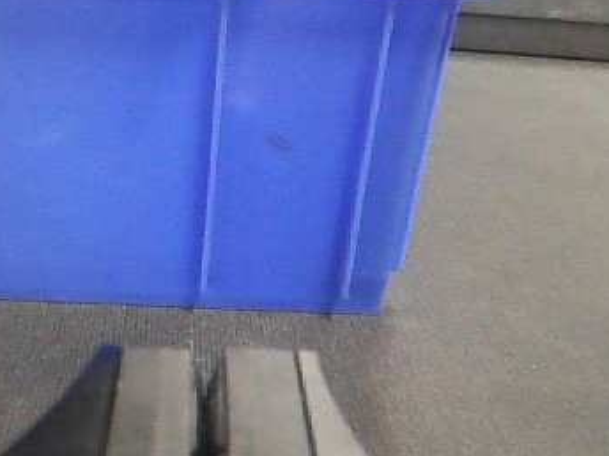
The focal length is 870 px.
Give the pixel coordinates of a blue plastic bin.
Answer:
[68,99]

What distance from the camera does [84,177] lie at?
0.37m

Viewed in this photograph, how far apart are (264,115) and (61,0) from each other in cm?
9.7

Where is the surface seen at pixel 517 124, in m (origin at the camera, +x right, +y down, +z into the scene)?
(0.176, -0.087, 0.766)

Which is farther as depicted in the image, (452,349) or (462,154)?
(462,154)

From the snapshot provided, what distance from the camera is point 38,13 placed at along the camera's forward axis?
1.090ft

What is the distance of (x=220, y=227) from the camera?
39.3 cm

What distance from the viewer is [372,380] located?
0.38 m

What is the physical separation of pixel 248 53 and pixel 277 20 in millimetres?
18

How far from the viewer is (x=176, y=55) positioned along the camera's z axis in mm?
352

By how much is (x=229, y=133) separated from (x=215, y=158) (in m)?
0.01

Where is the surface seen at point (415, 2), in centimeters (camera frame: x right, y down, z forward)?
(4.4, -9.2, 36.4)

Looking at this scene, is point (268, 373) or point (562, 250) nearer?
point (268, 373)

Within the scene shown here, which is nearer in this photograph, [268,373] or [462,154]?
[268,373]

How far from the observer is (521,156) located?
0.69 metres

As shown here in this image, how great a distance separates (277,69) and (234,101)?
0.072ft

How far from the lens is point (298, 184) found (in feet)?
1.28

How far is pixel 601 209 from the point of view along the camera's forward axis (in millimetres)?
611
